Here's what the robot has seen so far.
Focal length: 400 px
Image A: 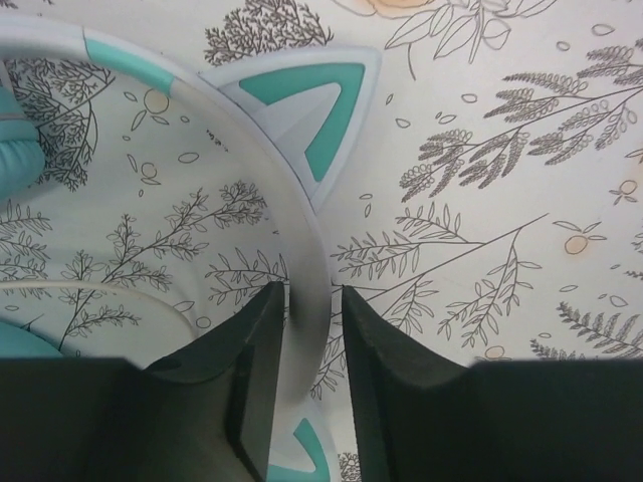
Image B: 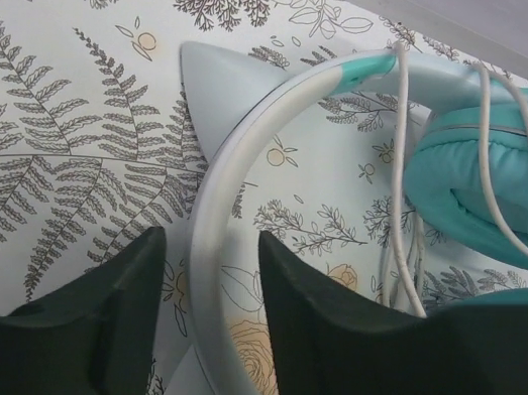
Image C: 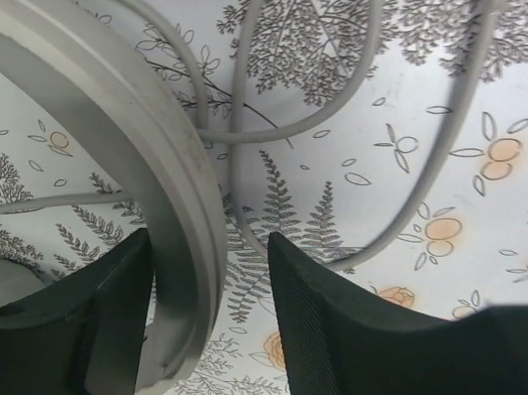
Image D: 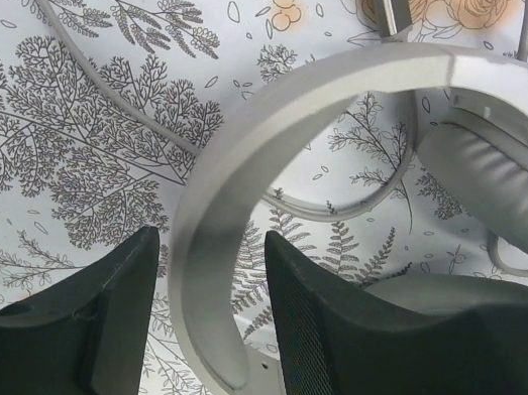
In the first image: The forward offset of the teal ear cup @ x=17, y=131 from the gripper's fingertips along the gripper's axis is 3.4 cm.
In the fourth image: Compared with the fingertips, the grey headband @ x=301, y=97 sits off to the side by 2.9 cm right.
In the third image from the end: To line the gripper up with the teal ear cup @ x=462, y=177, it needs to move 9.6 cm right.
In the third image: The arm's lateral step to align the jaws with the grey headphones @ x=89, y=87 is 2.6 cm left.
